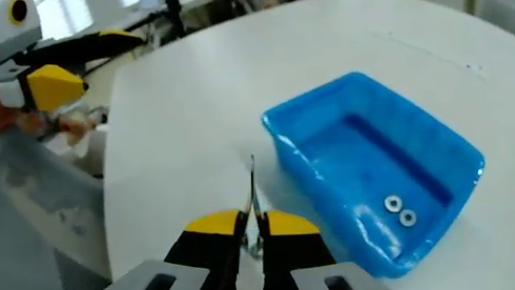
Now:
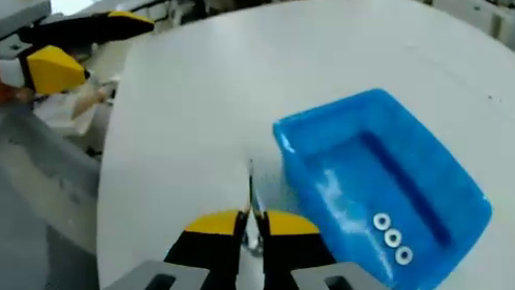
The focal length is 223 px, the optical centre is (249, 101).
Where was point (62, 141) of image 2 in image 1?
[63, 162]
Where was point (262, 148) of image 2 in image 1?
[252, 146]
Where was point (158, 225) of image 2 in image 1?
[166, 228]
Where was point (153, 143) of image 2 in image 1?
[151, 154]
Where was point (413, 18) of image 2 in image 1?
[385, 7]
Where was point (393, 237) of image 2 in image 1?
[394, 203]
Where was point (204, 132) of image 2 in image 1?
[198, 138]
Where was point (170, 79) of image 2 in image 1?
[159, 95]
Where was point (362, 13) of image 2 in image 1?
[334, 10]
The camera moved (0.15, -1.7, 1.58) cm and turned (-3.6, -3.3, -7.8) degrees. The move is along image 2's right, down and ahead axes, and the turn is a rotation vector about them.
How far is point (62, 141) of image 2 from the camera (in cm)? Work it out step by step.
Same point in image 1: (63, 162)
Lens distortion: too large to triangulate
Depth by eye: about 19.4 cm
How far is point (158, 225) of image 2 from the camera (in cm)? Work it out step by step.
Same point in image 1: (166, 228)
Lens distortion: too large to triangulate
Depth by eye: about 16.9 cm
